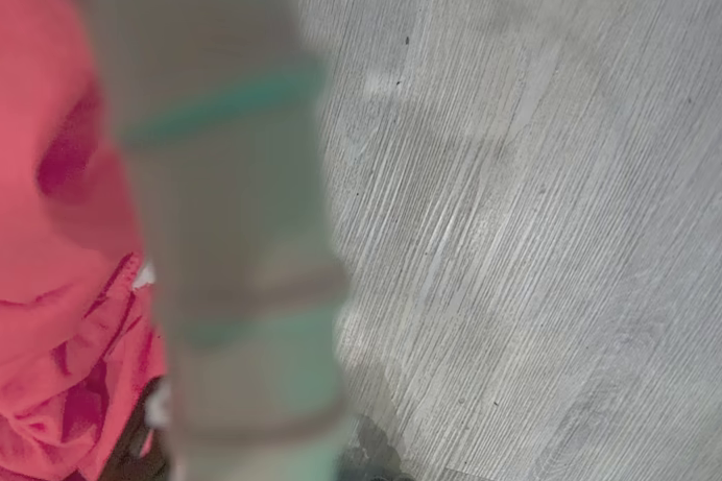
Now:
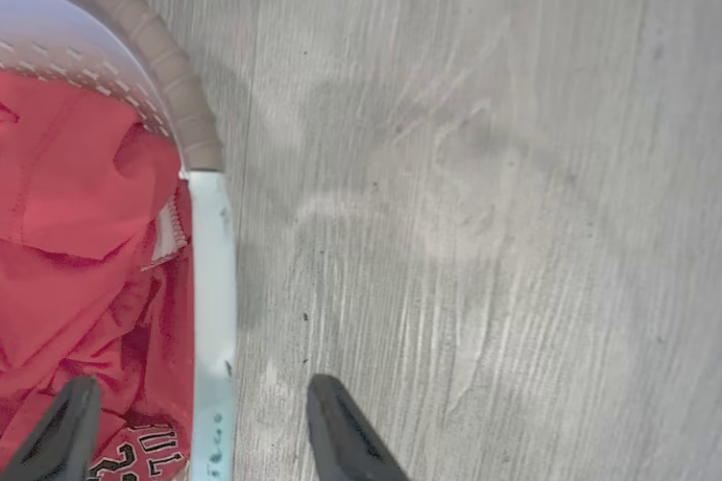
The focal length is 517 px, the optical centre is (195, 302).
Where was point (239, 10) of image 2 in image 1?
out of view
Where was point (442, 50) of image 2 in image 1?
out of view
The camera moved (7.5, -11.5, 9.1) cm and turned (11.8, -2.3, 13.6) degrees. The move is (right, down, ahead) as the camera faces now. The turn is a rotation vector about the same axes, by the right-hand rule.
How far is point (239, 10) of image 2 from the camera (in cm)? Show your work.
Match in image 1: out of view, so can't triangulate
Estimated depth ≈ 28.2 cm
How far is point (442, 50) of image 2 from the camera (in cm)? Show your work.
Match in image 1: out of view, so can't triangulate
Estimated depth ≈ 27.0 cm
